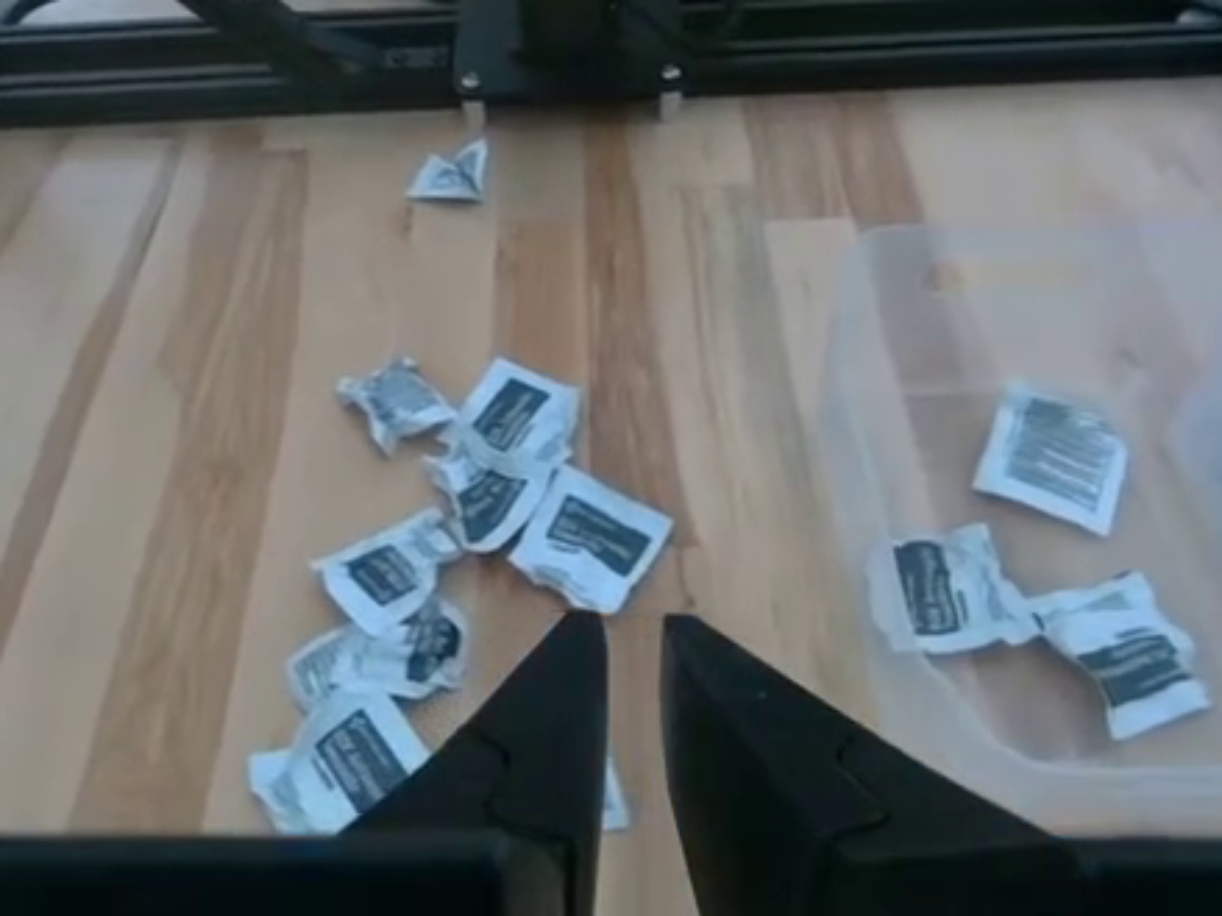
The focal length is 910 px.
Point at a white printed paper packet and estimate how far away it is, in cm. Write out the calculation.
Position in the image: (950, 605)
Endpoints: (872, 611), (1008, 582)
Apparent span = sqrt((1008 - 872)^2 + (611 - 582)^2) = 139 px
Actual span ≈ 5.1 cm
Depth = focal length * actual span / apparent span = 910 * 5.1 / 139 = 33.4 cm
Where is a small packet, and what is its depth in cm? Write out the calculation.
Position in the image: (382, 574)
Endpoints: (339, 603), (454, 540)
Apparent span = sqrt((454 - 339)^2 + (603 - 540)^2) = 131 px
Actual span ≈ 5.0 cm
Depth = focal length * actual span / apparent span = 910 * 5.0 / 131 = 34.7 cm
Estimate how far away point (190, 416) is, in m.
0.397
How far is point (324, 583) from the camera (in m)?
0.346
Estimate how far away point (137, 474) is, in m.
0.380
